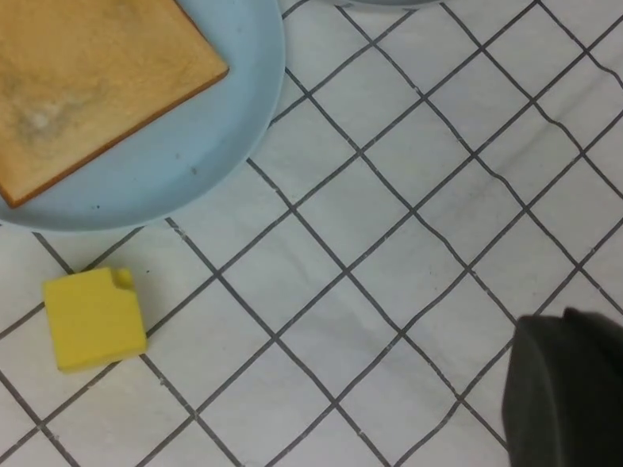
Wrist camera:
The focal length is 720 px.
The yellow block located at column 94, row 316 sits 28.5 centimetres from the camera.
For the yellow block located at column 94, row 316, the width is 3.5 centimetres.
